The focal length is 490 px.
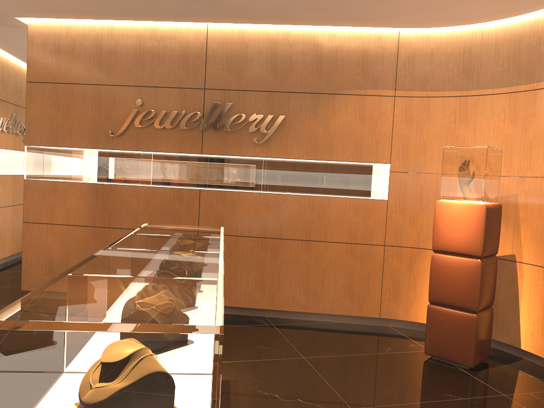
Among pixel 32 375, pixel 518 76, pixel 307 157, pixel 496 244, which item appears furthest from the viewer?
pixel 307 157

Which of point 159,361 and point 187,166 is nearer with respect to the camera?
point 159,361

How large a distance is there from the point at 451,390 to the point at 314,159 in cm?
274

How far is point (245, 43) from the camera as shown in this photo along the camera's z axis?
5.52 meters

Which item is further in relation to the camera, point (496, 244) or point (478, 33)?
point (478, 33)

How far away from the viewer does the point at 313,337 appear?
199 inches

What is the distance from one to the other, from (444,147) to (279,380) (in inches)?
100

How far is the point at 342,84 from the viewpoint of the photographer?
17.9ft

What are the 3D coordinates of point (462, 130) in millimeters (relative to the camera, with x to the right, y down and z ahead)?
(2029, -785, 5183)

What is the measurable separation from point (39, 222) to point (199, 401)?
525cm

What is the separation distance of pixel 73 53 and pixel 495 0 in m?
4.51

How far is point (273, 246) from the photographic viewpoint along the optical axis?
18.4ft

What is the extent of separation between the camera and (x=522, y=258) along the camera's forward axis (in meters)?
4.72

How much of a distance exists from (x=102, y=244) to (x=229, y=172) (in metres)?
1.75

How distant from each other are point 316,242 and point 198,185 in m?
1.51

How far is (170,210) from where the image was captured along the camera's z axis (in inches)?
224

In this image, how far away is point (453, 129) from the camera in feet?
17.2

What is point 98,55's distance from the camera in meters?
5.67

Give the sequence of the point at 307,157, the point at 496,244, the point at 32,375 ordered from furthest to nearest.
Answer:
the point at 307,157, the point at 496,244, the point at 32,375

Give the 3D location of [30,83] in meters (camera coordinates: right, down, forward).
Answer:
(-2.85, -1.42, 5.76)

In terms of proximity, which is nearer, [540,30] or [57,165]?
[540,30]

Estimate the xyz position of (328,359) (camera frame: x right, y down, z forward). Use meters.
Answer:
(0.51, 1.42, 4.43)

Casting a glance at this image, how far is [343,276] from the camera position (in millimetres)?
5548
